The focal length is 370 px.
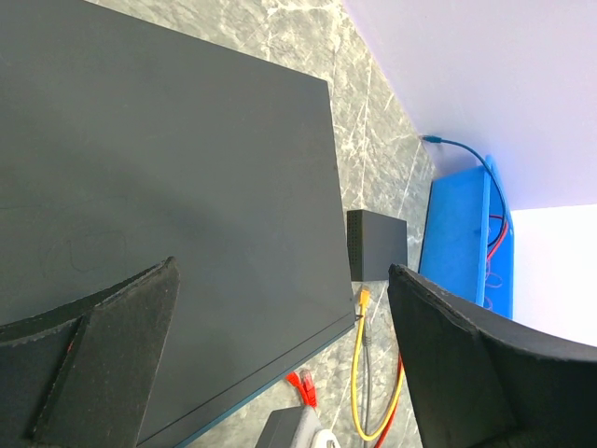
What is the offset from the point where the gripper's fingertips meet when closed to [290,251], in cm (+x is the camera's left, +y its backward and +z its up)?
(0.0, -19.8, -0.6)

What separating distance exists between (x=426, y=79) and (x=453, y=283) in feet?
1.209

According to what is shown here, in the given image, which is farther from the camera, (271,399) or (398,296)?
(271,399)

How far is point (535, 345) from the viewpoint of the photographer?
69 millimetres

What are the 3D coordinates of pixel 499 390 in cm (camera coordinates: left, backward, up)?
(-3.8, -6.8, -3.1)

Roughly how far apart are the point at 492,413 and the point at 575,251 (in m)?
0.980

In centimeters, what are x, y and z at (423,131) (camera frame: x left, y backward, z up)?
(-26.8, -76.9, 20.1)

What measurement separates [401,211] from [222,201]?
466 mm

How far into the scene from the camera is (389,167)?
2.127 ft

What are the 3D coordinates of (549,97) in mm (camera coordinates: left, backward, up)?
(-438, -626, 223)

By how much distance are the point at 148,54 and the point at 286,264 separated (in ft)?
0.663

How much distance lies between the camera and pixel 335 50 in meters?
0.525

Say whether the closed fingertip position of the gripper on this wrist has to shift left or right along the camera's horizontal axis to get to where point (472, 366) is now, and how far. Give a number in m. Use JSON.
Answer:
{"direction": "right", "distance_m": 0.044}

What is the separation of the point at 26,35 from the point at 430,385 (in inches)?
9.68

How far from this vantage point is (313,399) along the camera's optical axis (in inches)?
16.36

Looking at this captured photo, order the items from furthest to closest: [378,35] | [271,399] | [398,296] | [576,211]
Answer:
[576,211] > [378,35] > [271,399] > [398,296]

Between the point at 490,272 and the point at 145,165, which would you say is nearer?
the point at 145,165

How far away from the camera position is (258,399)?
0.363 metres

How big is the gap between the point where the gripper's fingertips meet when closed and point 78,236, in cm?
12.9

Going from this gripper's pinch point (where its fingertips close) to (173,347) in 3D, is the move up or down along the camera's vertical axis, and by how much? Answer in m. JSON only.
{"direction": "down", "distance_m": 0.064}

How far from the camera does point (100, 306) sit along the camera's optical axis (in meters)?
0.094

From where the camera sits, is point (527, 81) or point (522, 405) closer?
point (522, 405)

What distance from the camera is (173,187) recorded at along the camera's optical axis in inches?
9.94

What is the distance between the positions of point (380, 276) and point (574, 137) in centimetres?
50.4

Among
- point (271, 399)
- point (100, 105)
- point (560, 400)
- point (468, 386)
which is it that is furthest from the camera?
point (271, 399)

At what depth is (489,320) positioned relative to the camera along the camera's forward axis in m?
0.088

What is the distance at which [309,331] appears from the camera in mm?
364
